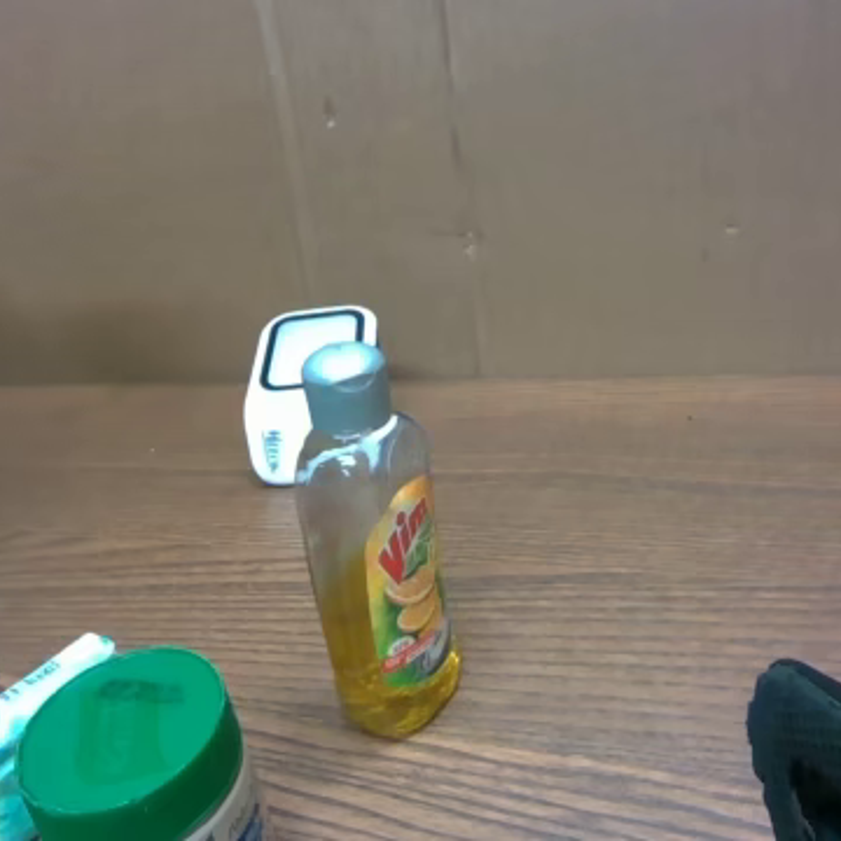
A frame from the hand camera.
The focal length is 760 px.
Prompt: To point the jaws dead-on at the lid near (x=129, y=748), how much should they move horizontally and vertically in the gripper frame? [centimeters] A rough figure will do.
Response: 8 cm to the left and 11 cm down

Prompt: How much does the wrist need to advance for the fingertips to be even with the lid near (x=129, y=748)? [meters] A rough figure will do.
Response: approximately 0.09 m

